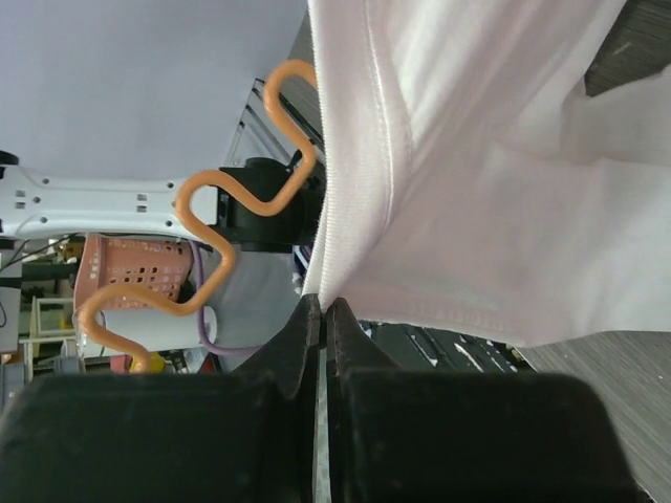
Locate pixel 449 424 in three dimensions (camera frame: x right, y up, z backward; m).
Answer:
(0.009, -0.013, -0.032)

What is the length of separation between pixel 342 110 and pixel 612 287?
0.691ft

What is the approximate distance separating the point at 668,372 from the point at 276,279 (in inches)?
17.28

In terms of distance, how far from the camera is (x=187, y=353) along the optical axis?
2.698 feet

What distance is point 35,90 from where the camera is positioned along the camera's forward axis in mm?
520

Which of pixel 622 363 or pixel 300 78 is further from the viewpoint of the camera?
pixel 300 78

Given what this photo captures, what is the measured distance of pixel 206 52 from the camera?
1.929 ft

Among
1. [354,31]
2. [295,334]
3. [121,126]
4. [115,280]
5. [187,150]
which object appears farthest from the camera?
[115,280]

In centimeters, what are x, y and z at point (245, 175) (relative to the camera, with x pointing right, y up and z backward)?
(-7.5, 7.2, -36.9)

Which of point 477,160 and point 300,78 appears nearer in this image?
point 477,160

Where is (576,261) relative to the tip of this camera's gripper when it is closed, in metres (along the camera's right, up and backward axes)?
(0.153, 0.015, -0.100)

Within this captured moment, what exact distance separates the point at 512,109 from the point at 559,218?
0.239 feet

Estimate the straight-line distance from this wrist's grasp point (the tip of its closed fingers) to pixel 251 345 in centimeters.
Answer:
50.7

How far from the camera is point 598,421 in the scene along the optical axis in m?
0.032

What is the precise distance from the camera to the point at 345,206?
0.126 metres

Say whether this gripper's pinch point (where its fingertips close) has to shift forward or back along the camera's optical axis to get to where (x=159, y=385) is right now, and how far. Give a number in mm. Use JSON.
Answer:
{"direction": "back", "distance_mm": 115}

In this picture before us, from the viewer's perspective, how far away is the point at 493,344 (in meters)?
0.329

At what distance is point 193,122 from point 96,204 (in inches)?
13.33

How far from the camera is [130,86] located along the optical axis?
1.870 ft

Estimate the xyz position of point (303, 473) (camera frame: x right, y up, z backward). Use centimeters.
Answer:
(-0.4, -3.5, -6.6)

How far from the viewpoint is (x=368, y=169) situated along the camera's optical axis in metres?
0.130

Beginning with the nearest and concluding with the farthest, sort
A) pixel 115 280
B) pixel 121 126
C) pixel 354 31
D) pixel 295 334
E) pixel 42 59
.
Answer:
1. pixel 295 334
2. pixel 354 31
3. pixel 42 59
4. pixel 121 126
5. pixel 115 280

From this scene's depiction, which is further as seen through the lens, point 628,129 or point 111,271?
point 111,271

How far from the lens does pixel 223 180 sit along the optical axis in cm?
35.8

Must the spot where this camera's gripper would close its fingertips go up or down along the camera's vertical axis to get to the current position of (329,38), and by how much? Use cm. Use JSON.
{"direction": "up", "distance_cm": 8.2}

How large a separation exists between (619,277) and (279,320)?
0.414m

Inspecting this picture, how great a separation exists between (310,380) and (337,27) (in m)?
0.102
